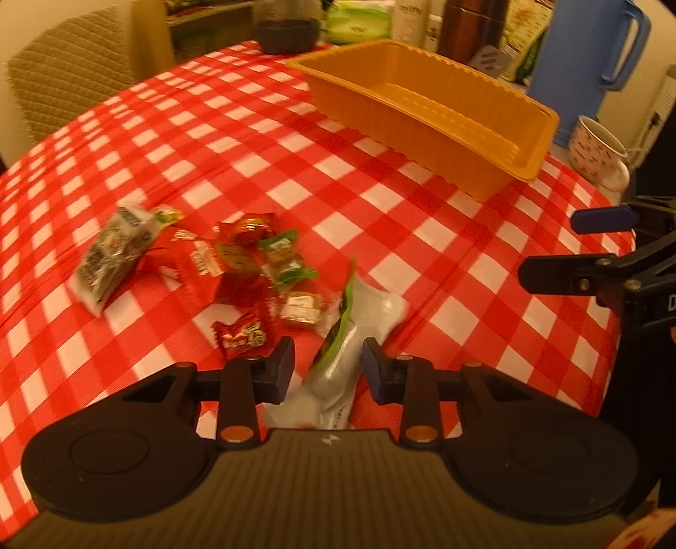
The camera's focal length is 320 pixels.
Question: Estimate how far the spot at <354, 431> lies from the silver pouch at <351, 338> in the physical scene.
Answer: ~10.6cm

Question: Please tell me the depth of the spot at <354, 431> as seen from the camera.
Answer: 6.2cm from the camera.

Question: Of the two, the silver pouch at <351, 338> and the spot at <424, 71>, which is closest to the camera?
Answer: The nearer one is the silver pouch at <351, 338>.

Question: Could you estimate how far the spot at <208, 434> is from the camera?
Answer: 15.2cm.

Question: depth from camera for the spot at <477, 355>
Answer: The depth is 18.5cm.

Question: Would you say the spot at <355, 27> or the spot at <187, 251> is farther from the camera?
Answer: That's the spot at <355, 27>.

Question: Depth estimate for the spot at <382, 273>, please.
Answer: That's 21.9cm.

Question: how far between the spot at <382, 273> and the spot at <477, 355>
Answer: Estimated: 8.7cm.

